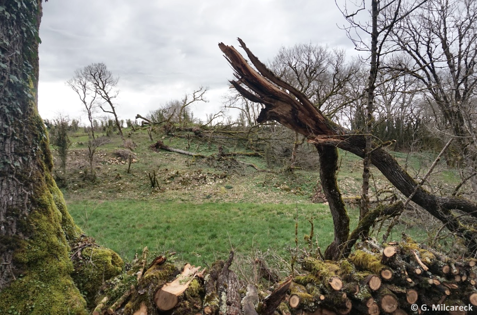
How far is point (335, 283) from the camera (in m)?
2.176
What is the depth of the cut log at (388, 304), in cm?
204.3
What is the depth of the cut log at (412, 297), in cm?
209.4
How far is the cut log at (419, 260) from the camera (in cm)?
216.8
